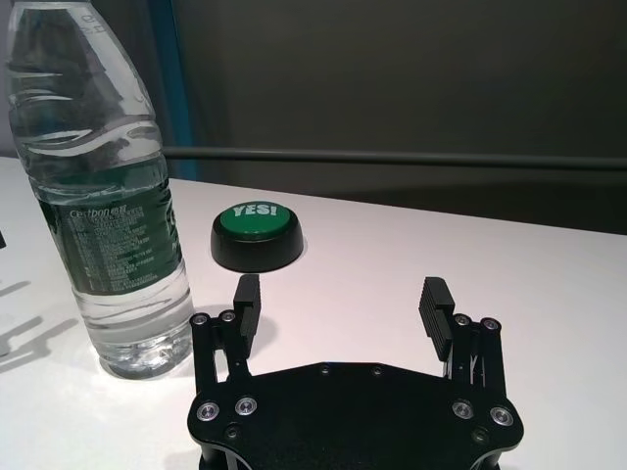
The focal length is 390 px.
In this image, is the bottle at pixel [108, 195] over 10cm away from the camera?
[A] Yes [B] No
[A]
Does the spot at pixel [16, 161] fall at a range of less than 35cm from the camera?
[A] Yes [B] No
[B]
distance from camera to the spot at pixel [594, 200]?
[A] 23cm [B] 43cm [C] 81cm [D] 12cm
[C]
